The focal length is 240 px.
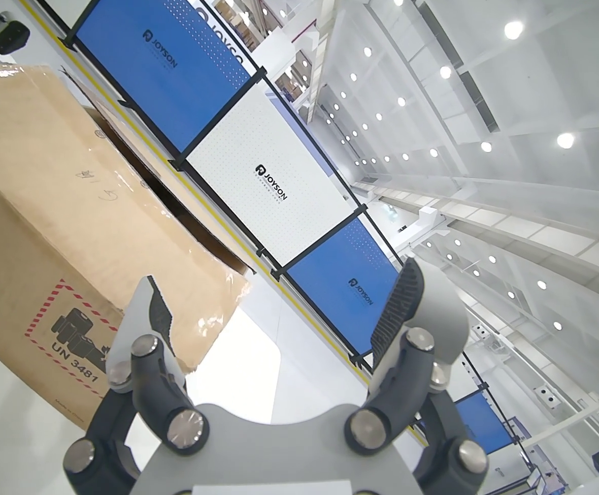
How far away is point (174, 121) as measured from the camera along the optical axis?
7.251ft

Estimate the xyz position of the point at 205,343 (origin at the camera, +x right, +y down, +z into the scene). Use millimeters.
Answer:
(-85, 88, 211)

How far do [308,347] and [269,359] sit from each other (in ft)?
5.555

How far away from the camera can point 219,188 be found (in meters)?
2.398

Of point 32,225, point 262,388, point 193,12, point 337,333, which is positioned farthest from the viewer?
point 337,333

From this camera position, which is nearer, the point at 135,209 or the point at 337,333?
the point at 135,209

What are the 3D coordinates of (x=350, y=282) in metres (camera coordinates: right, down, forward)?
(0.517, 0.430, 2.669)

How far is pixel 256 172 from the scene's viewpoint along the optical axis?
2344 mm

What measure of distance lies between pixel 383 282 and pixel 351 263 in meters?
0.406

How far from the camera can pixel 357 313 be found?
277.7 centimetres

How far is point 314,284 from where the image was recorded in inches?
106.01

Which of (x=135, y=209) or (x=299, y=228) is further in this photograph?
(x=299, y=228)

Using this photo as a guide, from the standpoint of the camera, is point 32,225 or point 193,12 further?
point 193,12

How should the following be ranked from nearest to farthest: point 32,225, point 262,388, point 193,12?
point 32,225, point 262,388, point 193,12

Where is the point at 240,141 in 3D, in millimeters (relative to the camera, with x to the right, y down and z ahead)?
(-557, -946, 2258)

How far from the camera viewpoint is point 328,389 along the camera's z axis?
192.9cm

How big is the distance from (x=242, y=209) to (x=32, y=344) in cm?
233.9

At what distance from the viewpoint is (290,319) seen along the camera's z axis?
2180mm

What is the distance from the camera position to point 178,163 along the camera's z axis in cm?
232.7

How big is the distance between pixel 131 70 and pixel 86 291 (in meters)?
2.830

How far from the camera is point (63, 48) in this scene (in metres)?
1.909

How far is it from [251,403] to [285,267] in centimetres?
220.9

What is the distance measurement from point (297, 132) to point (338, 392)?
2274 millimetres
